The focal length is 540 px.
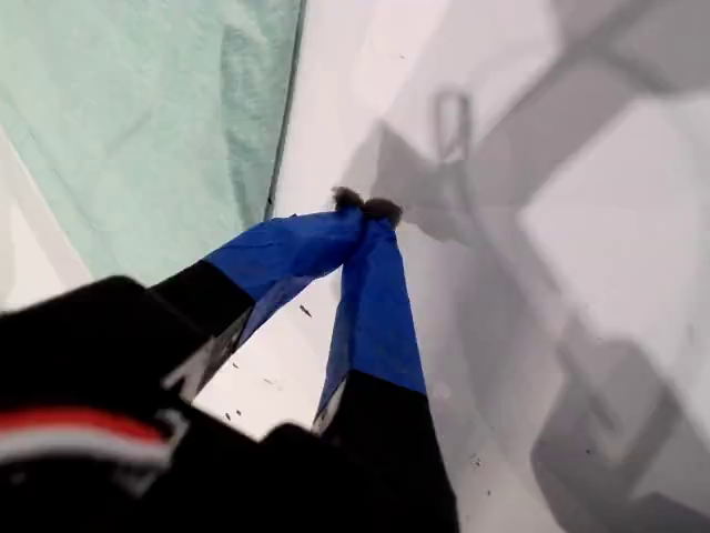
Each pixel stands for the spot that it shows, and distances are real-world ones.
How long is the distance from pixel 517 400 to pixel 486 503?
0.157 ft

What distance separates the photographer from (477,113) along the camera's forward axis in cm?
15.0

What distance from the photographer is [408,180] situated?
0.171 m

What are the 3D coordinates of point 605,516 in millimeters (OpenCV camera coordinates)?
(78, 77, 169)

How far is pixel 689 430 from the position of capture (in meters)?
0.146

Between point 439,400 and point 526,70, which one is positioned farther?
point 439,400

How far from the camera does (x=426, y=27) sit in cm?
15.1

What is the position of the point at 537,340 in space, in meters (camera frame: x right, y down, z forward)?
(0.056, 0.022, 0.164)

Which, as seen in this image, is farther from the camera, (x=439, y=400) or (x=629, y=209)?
(x=439, y=400)

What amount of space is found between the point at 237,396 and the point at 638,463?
0.179m

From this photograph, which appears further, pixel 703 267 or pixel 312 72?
pixel 312 72

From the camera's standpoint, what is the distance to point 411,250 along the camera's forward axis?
18.0 cm

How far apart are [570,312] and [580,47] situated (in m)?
0.070

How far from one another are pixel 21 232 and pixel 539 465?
353 millimetres

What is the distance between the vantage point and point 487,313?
17.1cm

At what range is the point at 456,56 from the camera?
0.148 m

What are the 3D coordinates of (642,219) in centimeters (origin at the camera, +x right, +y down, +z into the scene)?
(7.1, -1.2, 13.5)

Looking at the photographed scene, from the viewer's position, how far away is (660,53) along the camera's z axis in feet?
0.396

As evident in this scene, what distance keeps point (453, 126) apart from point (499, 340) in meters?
0.068

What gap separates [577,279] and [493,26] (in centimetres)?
7.1

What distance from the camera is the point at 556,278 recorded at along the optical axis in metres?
0.153
